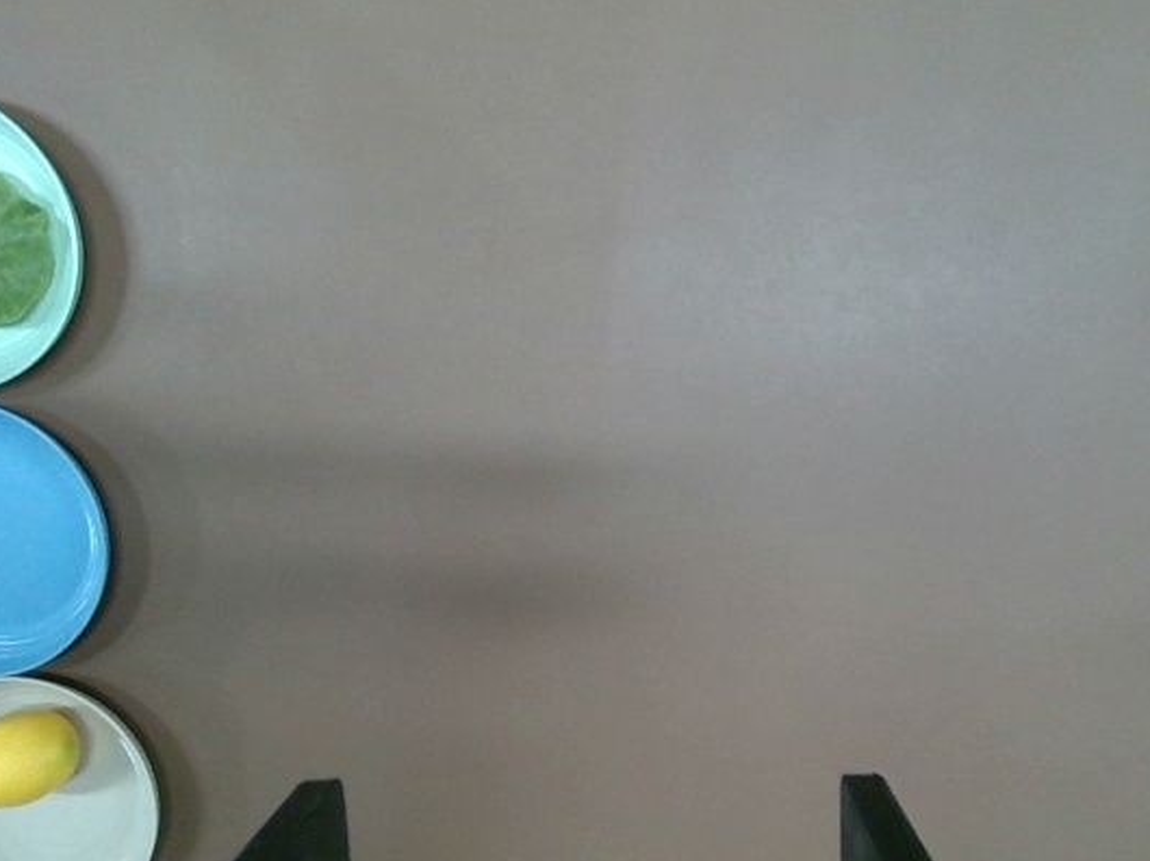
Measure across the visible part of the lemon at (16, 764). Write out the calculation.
Real span: about 6.1 cm
Opposite edges: (16, 712), (16, 803)
Apparent span = 803 - 712 = 91 px
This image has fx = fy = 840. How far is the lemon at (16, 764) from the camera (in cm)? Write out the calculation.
Depth = focal length * real span / apparent span = 840 * 6.1 / 91 = 56.3 cm
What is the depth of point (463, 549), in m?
0.591
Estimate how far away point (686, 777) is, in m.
0.606
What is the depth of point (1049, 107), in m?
0.531
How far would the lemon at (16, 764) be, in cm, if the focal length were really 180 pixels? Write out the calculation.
Depth = focal length * real span / apparent span = 180 * 6.1 / 91 = 12.1 cm
